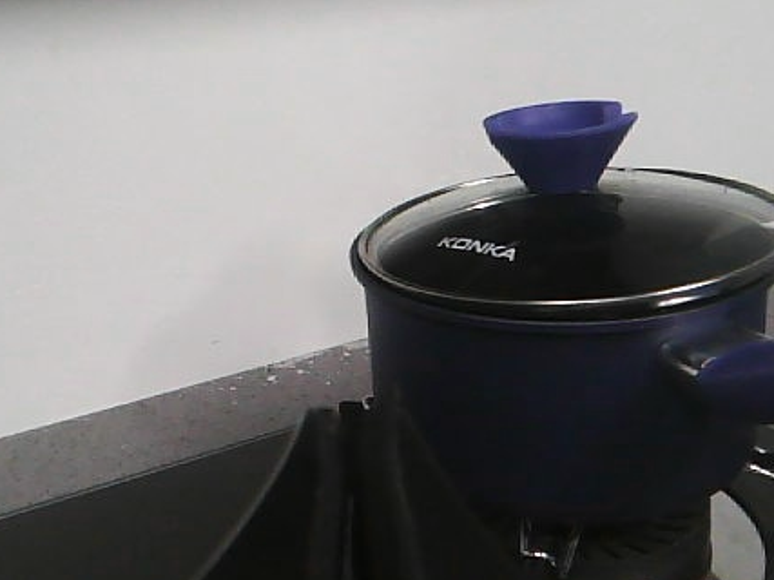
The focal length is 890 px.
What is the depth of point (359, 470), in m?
0.098
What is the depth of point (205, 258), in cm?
58.1
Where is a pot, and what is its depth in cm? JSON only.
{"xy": [564, 309], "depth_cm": 28.9}
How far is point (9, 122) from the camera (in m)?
0.512
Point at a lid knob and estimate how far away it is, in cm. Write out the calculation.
Pixel: (557, 145)
Endpoints: (501, 152), (620, 142)
Apparent size = √((620 - 501)² + (152 - 142)²) = 119 px
True size ≈ 4.4 cm
Distance = focal length × true size / apparent size = 890 × 4.4 / 119 = 32.9 cm
